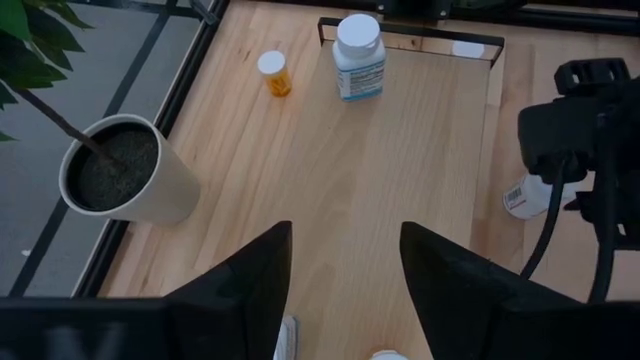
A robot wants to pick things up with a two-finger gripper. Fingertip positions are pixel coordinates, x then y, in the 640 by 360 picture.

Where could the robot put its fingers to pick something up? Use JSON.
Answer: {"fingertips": [[257, 81], [294, 68]]}

